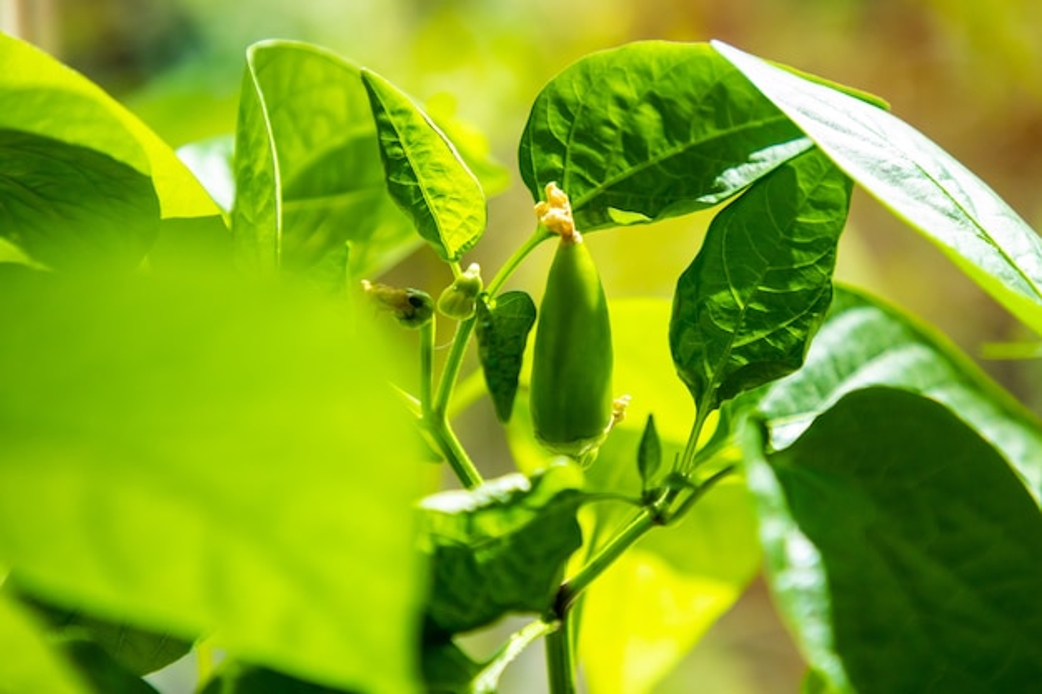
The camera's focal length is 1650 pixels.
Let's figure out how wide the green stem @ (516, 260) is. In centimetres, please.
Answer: 0.2 cm
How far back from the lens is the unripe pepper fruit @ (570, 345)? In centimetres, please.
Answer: 23.9 cm
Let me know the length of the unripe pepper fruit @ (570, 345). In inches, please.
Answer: 1.6 in
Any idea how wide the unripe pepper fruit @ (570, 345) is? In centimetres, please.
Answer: 1.1 cm
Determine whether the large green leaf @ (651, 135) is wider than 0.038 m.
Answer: No
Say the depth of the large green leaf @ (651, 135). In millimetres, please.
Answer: 255 mm
